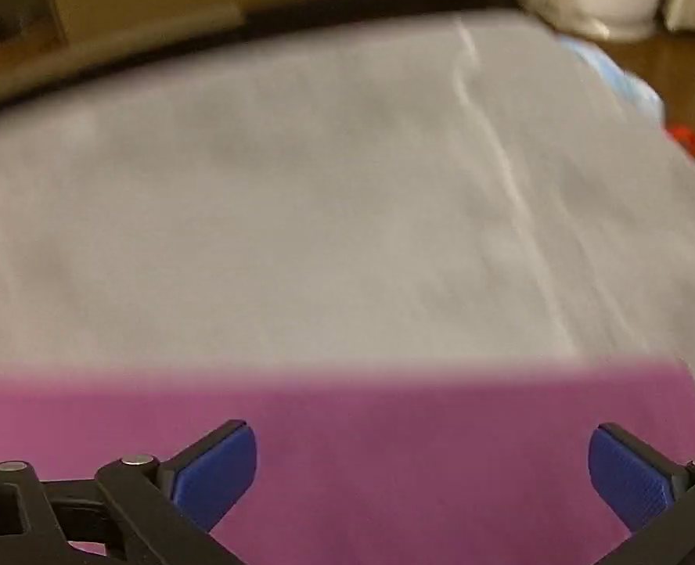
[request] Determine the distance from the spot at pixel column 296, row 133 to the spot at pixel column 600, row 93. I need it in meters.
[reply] 0.160m
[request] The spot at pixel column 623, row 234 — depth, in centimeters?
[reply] 20.3cm
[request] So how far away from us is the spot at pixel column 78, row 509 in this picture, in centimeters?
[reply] 8.0cm
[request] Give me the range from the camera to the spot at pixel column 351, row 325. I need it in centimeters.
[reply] 18.1cm
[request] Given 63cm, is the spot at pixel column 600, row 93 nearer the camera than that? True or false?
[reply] True
